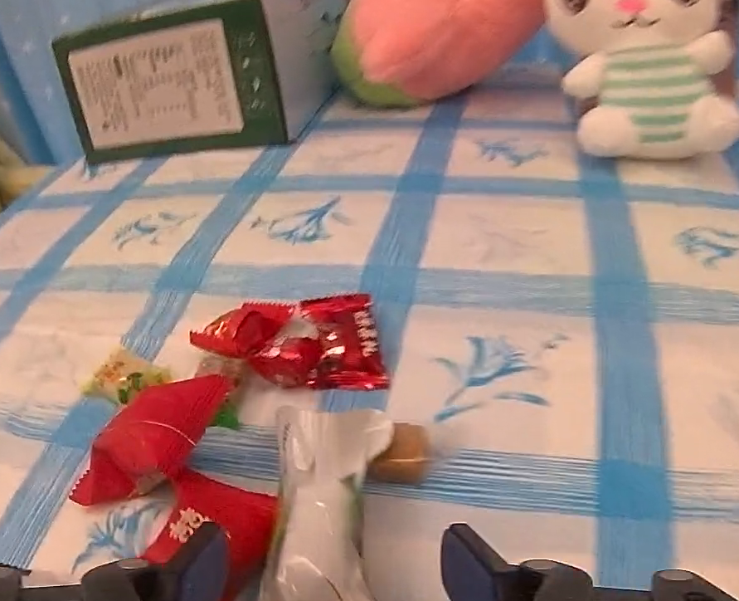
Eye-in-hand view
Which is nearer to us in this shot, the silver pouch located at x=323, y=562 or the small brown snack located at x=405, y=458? Looks like the silver pouch.
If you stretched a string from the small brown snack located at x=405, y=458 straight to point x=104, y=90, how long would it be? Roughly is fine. ~438 mm
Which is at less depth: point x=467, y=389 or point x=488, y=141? I'd say point x=467, y=389.
